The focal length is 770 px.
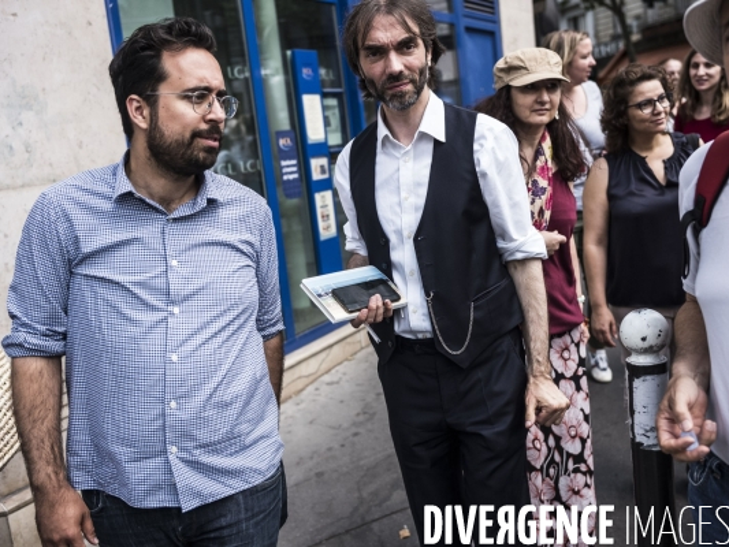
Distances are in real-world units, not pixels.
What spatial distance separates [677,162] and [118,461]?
2.80m

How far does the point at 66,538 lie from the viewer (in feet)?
6.39

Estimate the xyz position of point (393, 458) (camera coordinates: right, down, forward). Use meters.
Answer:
(0.16, 1.05, 4.41)

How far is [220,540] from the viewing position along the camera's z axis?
2.06 meters

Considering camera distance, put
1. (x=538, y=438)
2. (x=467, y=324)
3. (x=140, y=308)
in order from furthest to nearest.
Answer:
(x=538, y=438), (x=467, y=324), (x=140, y=308)

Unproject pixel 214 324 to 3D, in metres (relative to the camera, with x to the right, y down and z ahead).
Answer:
(-0.40, 0.14, 2.07)

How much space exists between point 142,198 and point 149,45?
0.43 meters

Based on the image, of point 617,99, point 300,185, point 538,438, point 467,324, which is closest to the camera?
point 467,324

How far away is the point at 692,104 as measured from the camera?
5.27 metres

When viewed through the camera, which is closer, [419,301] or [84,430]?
[84,430]

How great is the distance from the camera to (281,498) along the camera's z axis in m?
2.26

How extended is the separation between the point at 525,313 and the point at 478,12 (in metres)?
6.34

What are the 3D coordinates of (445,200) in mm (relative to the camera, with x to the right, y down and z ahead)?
(249, -226, 2391)

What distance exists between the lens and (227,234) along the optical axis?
2151mm

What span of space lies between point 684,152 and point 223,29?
3.10 meters

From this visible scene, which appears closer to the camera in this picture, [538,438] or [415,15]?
[415,15]

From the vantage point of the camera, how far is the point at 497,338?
8.23ft

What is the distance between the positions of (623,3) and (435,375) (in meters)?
24.7

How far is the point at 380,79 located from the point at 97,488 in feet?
4.81

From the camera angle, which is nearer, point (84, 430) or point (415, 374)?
point (84, 430)

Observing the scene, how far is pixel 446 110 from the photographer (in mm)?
2489

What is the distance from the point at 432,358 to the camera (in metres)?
2.49

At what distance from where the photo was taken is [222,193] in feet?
7.24
